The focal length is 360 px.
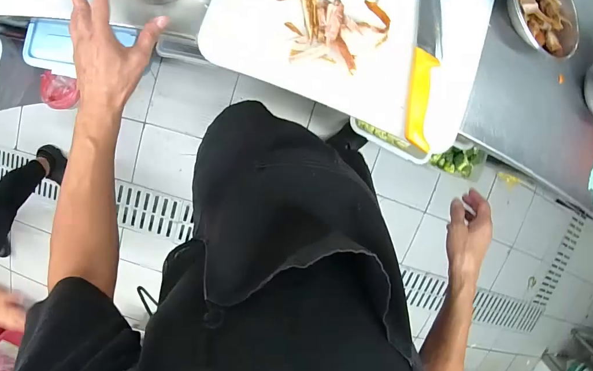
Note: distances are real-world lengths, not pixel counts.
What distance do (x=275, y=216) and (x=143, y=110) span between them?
1.098m

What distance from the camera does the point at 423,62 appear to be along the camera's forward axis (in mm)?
454

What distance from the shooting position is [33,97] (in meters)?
0.956

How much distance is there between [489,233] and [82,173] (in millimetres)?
533

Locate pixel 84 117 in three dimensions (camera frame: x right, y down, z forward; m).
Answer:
(-0.237, -0.083, 0.348)

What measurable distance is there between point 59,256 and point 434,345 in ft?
1.565

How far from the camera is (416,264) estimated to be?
5.087ft

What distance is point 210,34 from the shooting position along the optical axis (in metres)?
0.437

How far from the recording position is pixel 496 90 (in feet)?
1.732

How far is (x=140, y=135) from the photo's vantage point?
1.303m

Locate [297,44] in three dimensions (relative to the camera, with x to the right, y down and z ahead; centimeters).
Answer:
(0.7, -18.6, 44.6)

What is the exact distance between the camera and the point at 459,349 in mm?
407

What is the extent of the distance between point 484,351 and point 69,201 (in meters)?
2.263

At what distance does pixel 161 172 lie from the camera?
4.385 feet

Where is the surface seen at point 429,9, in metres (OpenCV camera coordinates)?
(0.204, -0.256, 0.450)

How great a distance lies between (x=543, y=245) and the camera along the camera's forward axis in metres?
1.668
